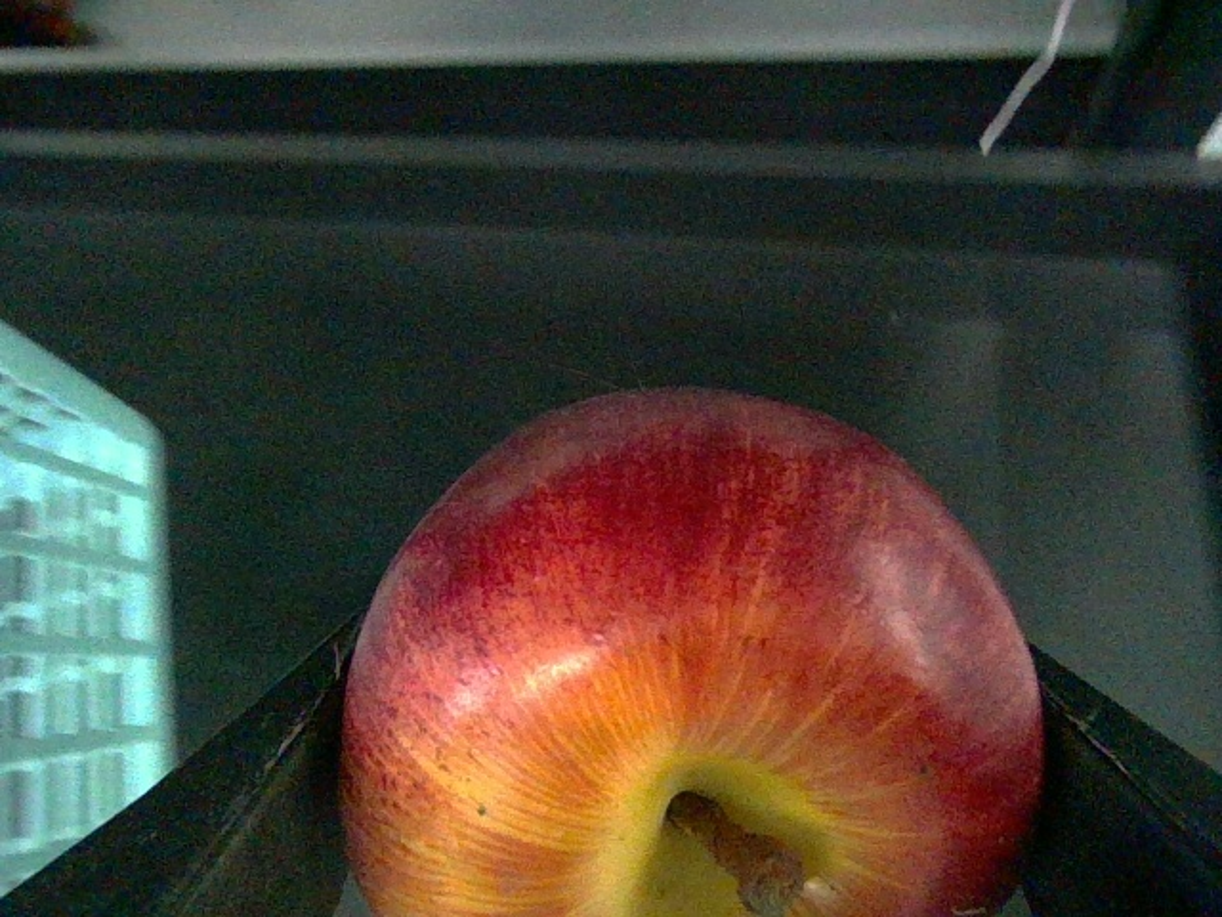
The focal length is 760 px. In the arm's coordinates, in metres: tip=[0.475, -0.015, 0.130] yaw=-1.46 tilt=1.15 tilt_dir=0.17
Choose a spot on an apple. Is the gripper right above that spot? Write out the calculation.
Apple: pixel (688, 648)
Spot straight below the gripper: (671, 638)
Offset right in the picture ≈ 0.002 m
Offset up in the picture ≈ -0.016 m
Picture right, in the arm's axes = (cos(yaw), sin(yaw)) = (cos(-1.46), sin(-1.46)) = (0.111, -0.994)
Picture up, in the arm's axes = (-sin(yaw), cos(yaw)) = (0.994, 0.111)
Move = offset right × picture right + offset up × picture up = 0.002 × (0.111, -0.994) + (-0.016) × (0.994, 0.111) = (-0.016, -0.004) m
Target = tip + move = (0.475, -0.015) + (-0.016, -0.004) = (0.459, -0.019) m
Length of the move = √((-0.016)² + (-0.004)²) = 0.016 m
Lined up (within 0.02 m)? 0.016 < 0.02, so yes
